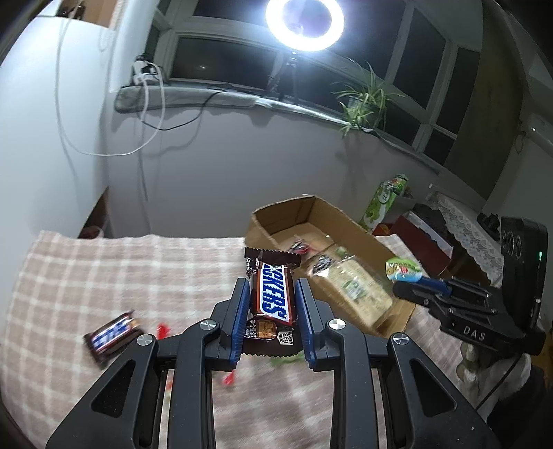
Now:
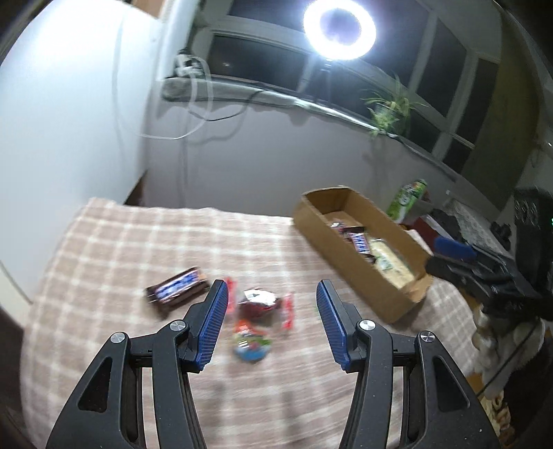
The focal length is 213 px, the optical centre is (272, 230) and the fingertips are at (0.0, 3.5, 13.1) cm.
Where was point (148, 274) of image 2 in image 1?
[88, 318]
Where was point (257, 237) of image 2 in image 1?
[202, 267]
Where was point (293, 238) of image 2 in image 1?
[245, 265]
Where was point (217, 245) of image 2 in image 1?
[157, 280]
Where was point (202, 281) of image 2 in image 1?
[134, 329]
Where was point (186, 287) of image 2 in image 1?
[119, 336]
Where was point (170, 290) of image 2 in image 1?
[104, 340]
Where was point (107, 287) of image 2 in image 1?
[53, 333]
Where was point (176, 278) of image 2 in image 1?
[110, 325]
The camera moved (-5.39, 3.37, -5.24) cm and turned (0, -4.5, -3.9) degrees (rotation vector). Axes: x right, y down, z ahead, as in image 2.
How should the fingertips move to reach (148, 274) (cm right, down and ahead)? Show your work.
Same point in image 1: (88, 318)
Lens distortion: too large to triangulate
Estimated depth ≈ 23.0 cm
Right of the camera ≈ -15.5 cm
Down from the camera ≈ 5.5 cm
From the fingertips = (right, down, depth) - fingertips = (-15.5, 5.5, 23.0) - (0.0, 3.5, 13.1) = (-15.5, 2.0, 9.9) cm
Between the fingers? no
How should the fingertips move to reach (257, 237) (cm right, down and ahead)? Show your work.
Same point in image 1: (202, 267)
Lens distortion: too large to triangulate
Estimated depth ≈ 34.0 cm
Right of the camera = (x - centre x) × depth / focal length = (257 - 272) × 34.0 / 213 = -2.4 cm
Down from the camera = (y - centre y) × depth / focal length = (237 - 230) × 34.0 / 213 = 1.1 cm
From the fingertips = (right, down, depth) - fingertips = (-2.4, 1.1, 34.0) - (0.0, 3.5, 13.1) = (-2.4, -2.4, 20.9) cm
Between the fingers? no
